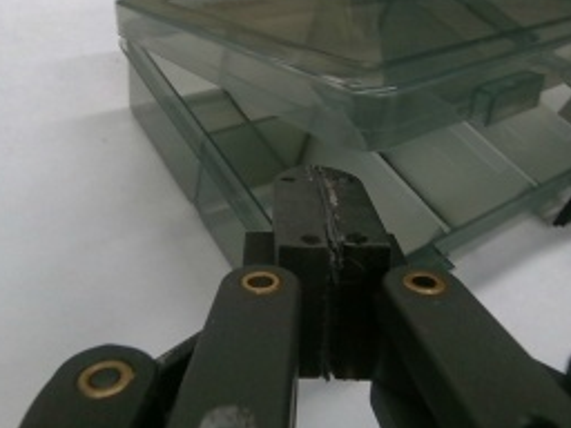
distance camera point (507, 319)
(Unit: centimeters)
Close to 18.4 cm.

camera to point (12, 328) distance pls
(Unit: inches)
Roughly 5.5 in.

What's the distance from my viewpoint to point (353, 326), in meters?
I'd say 0.082 m.

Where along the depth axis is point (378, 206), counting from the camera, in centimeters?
It's roughly 20.4 cm from the lens.

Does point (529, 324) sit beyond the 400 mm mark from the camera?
No

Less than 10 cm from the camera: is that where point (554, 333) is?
No

